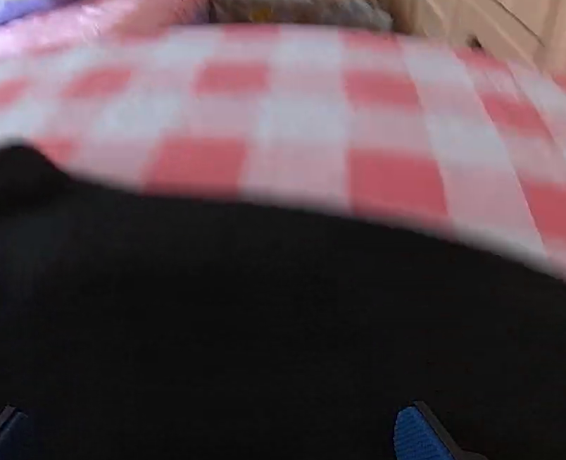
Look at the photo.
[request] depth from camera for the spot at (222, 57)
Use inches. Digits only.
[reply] 14.4
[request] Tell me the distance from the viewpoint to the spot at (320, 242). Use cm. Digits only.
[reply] 18.0
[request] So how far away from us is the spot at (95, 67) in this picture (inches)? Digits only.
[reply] 14.5
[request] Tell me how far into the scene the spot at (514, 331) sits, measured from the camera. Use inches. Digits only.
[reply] 6.3
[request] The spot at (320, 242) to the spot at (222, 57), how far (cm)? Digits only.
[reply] 25.3
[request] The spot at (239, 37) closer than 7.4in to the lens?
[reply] No.
